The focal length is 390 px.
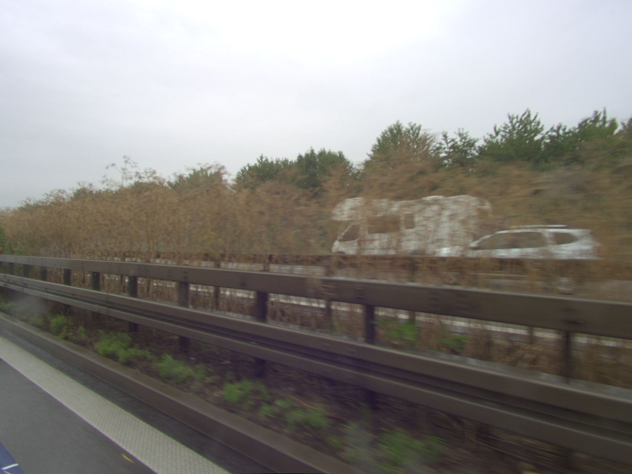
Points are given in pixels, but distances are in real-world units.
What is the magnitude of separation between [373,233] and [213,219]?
2883 millimetres

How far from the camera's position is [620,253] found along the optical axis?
103 inches

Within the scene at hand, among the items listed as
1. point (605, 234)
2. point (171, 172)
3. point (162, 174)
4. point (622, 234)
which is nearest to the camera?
point (605, 234)

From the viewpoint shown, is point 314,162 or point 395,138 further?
point 314,162

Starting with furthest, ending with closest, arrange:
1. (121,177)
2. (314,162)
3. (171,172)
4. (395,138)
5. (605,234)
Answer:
(314,162)
(121,177)
(171,172)
(395,138)
(605,234)

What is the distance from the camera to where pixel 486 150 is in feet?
107

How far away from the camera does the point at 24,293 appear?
10155 millimetres

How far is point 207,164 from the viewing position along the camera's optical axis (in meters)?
6.07

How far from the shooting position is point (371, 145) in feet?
12.3

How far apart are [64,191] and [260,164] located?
36038 millimetres

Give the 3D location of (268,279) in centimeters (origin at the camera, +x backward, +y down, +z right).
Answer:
(-636, 66, -78)

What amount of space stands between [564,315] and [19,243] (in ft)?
41.3

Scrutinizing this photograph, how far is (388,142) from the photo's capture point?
3.52 metres

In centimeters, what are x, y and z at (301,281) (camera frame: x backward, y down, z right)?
(-591, 65, -23)

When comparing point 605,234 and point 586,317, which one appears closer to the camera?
point 586,317

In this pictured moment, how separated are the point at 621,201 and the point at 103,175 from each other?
8.51 m

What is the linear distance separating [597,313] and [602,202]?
1.27 metres

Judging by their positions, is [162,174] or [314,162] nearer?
[162,174]

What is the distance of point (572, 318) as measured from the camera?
223 centimetres

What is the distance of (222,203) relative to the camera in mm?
6169

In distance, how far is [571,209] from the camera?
3247mm

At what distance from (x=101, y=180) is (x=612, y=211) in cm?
839

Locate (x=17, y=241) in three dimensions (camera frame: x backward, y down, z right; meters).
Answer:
(-11.11, 0.12, -8.83)
